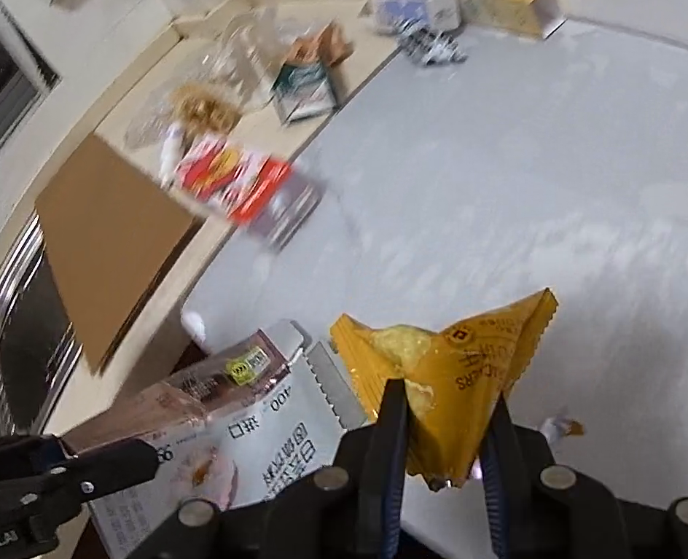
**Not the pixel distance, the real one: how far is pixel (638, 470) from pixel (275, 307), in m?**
0.229 m

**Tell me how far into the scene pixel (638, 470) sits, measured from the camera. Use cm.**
15.3 cm

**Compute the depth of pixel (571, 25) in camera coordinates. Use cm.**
30.5 cm

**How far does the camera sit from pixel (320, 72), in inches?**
13.6 in

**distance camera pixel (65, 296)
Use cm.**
42.1 cm

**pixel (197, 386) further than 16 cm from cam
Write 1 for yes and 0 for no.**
1

